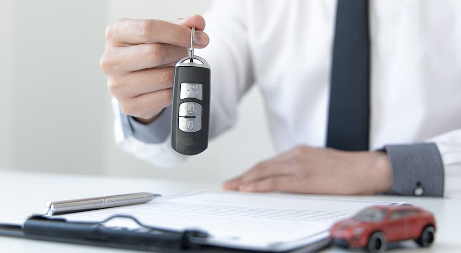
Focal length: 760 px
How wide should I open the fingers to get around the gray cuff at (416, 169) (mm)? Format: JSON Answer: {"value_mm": 68}
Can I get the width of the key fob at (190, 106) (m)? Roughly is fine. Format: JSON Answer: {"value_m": 0.03}
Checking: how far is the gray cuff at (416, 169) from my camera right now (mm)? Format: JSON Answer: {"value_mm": 830}
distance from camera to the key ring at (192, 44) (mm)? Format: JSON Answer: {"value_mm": 667}
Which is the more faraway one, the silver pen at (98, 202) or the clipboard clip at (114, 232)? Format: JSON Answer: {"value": "silver pen"}
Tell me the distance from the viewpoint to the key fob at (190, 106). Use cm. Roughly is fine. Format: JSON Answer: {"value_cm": 63}
